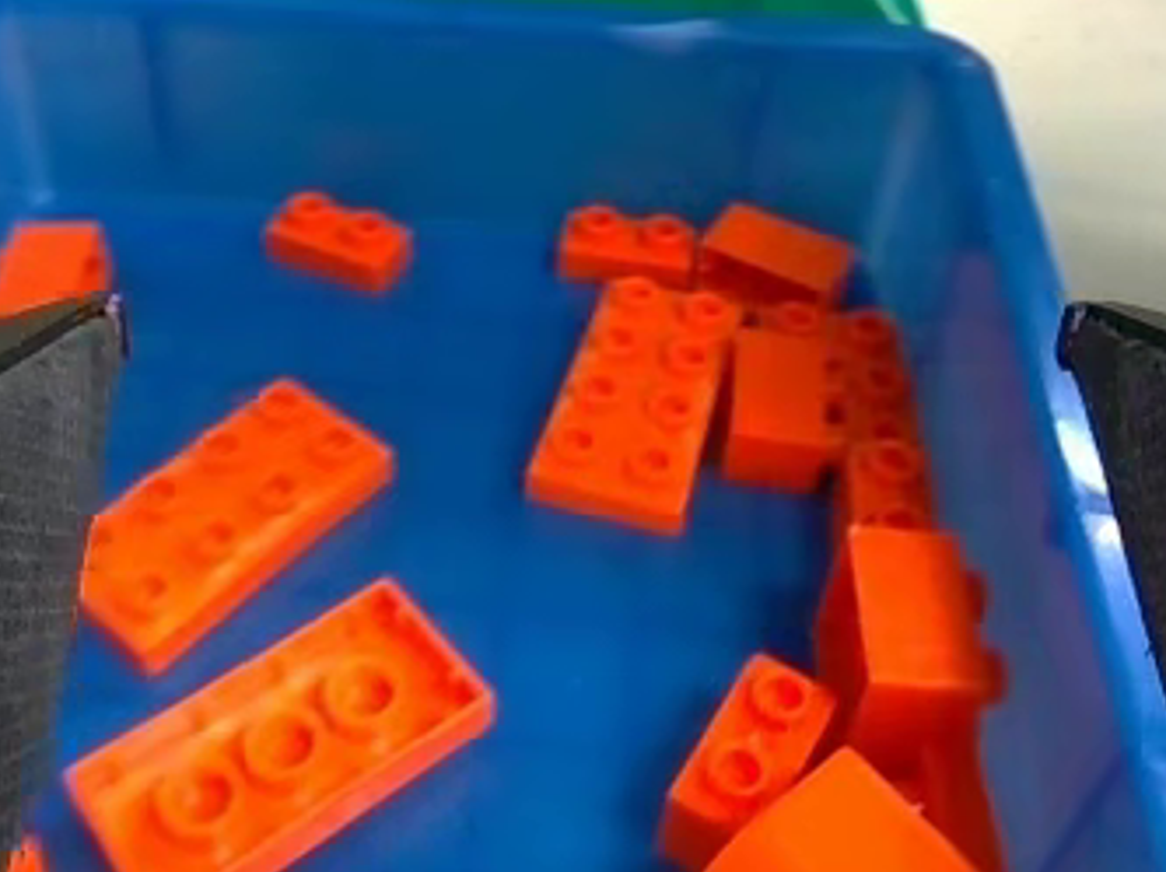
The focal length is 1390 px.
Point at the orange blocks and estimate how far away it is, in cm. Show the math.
Position in the image: (274, 705)
Edge pixels: (111, 863), (452, 649)
Apparent size = sqrt((452 - 111)^2 + (863 - 649)^2) = 403 px
Physical size: about 6.1 cm
Depth = focal length * physical size / apparent size = 1390 * 6.1 / 403 = 21.0 cm
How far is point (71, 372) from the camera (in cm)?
9.1
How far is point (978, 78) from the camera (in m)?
0.29
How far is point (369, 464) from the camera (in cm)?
26.5
